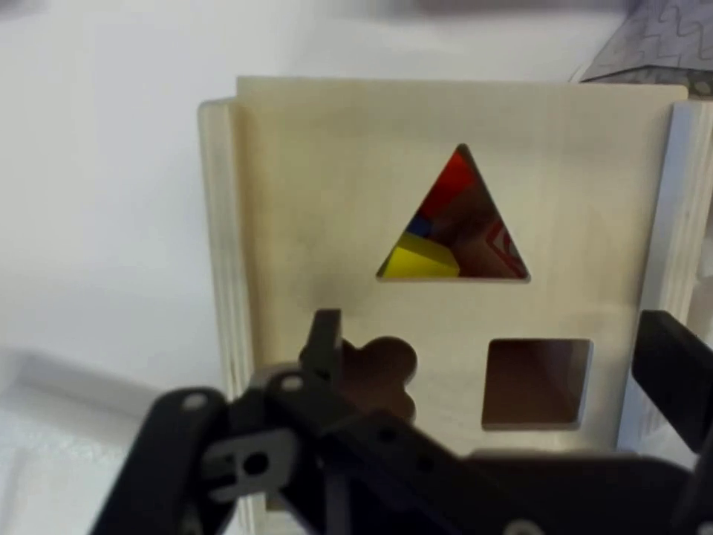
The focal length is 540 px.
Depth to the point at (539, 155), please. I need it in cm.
15.2 cm from the camera.
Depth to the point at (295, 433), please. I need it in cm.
10.7 cm from the camera.
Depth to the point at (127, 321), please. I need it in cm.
30.9 cm from the camera.
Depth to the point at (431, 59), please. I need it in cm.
26.5 cm from the camera.
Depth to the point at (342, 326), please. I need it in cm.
16.4 cm from the camera.
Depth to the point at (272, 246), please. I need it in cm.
15.6 cm from the camera.
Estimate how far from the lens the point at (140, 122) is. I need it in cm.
The depth is 27.4 cm.
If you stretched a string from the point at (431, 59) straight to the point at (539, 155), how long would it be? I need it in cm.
13.4 cm or so.
